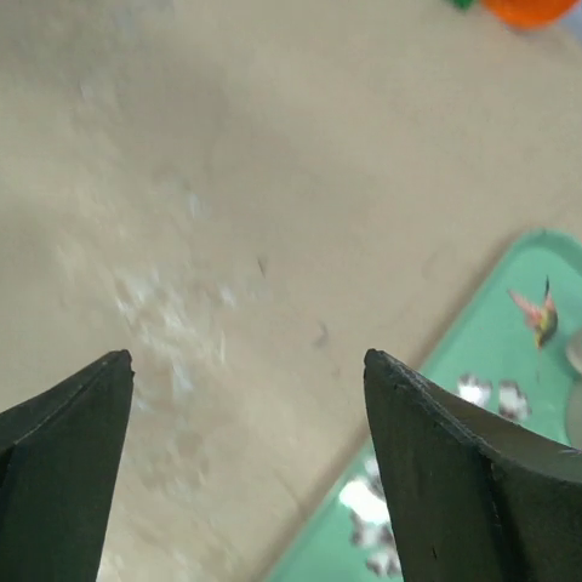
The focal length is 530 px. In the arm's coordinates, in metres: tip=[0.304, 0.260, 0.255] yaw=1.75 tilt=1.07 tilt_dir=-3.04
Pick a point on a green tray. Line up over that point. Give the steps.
Green tray: at (479, 352)
Where the gripper would land: (200, 417)
Offset right in the picture ≈ 0.216 m
Offset up in the picture ≈ 0.049 m
Picture right, in the arm's axes = (cos(yaw), sin(yaw)) = (cos(1.75), sin(1.75)) = (-0.178, 0.984)
Picture up, in the arm's axes = (-sin(yaw), cos(yaw)) = (-0.984, -0.178)
Move = offset right × picture right + offset up × picture up = 0.216 × (-0.178, 0.984) + 0.049 × (-0.984, -0.178) = (-0.087, 0.204) m
Goal = tip + move = (0.304, 0.260) + (-0.087, 0.204) = (0.217, 0.464) m
Length of the move = √((-0.087)² + 0.204²) = 0.222 m
Lined up before the move (within 0.02 m)? 0.222 ≥ 0.02, so no
